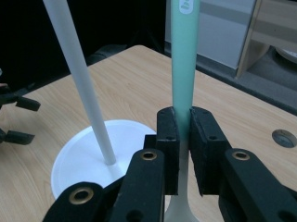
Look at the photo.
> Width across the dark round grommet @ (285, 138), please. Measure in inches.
Best guess: 1.9 in.
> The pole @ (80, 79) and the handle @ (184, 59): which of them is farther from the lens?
Probably the pole.
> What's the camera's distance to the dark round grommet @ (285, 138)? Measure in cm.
Looks like 41.9 cm.
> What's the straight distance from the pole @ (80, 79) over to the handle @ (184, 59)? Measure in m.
0.177 m
